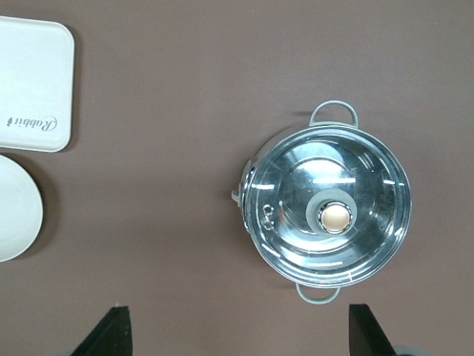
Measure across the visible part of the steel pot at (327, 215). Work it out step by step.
Real span ≈ 23.9 cm
Edges: (263, 258), (387, 149)
Span in the image = √((387 − 263)² + (258 − 149)²) = 165 px
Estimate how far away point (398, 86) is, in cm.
64.5
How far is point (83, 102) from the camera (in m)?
0.644
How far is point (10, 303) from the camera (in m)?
0.686
